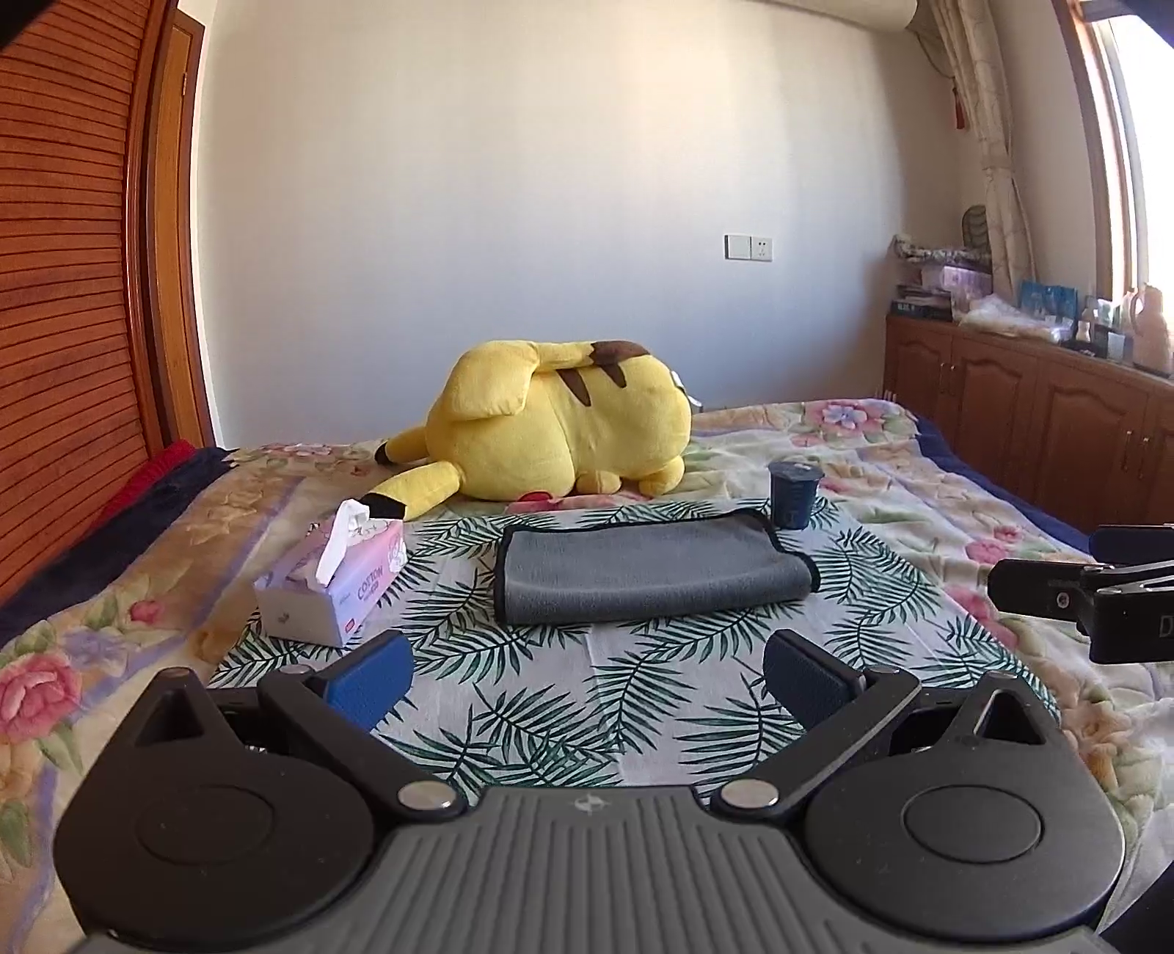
To wedge a folded napkin into the gap between the yellow plush toy and the dark blue cup, which side of the yellow plush toy should it go against, from the camera's view: left or right?

right

What sign is the dark blue cup's horizontal offset from centre if leftward counts as positive, negative or positive?

negative

